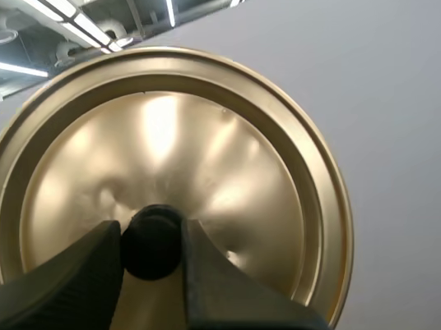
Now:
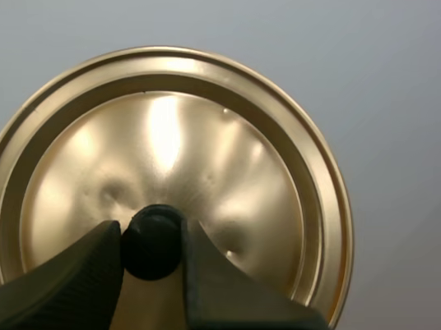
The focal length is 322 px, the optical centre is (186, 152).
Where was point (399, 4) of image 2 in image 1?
[413, 85]
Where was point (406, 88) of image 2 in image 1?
[428, 157]
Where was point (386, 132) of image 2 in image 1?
[411, 197]
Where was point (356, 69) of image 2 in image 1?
[378, 141]
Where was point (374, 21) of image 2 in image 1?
[392, 100]
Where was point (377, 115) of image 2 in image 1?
[401, 182]
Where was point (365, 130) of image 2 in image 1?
[390, 195]
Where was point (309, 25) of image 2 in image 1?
[332, 105]
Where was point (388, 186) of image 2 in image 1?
[418, 249]
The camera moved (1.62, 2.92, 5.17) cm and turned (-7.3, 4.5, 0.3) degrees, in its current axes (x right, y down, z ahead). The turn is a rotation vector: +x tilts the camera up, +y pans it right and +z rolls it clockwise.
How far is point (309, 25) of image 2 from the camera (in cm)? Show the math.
Match in image 1: (332, 105)
Lens distortion: small
With the camera's turn undone = (332, 105) rotated by (7.3, -4.5, -0.3) degrees = (306, 64)
Shift in y = 64 − 25 = 39 px
Pixels from centre = 64 − 152 = -88 px
Depth = (focal length × move down − pixels from centre × move ahead) / shift = (322 × 2.92 − (-88) × 5.17) / 39 = (940.24 − (-454.96)) / 39 = 1395.2 / 39 = 35.8 cm
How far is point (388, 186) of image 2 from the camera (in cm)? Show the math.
Match in image 1: (418, 249)
Lens distortion: too large to triangulate
Estimated depth ≈ 42.8 cm
